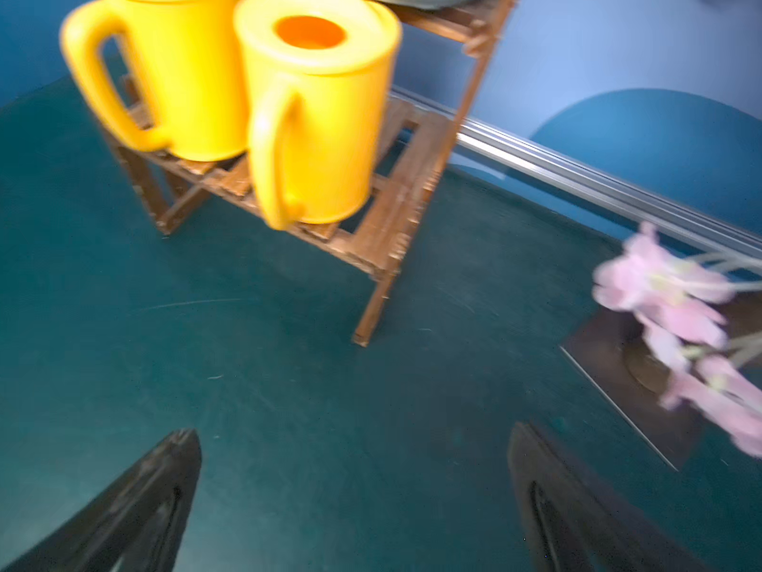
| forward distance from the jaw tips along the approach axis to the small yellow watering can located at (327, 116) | 0.14 meters |
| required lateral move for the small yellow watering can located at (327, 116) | left |
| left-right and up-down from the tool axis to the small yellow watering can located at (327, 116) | 0.01 meters left, then 0.08 meters up |
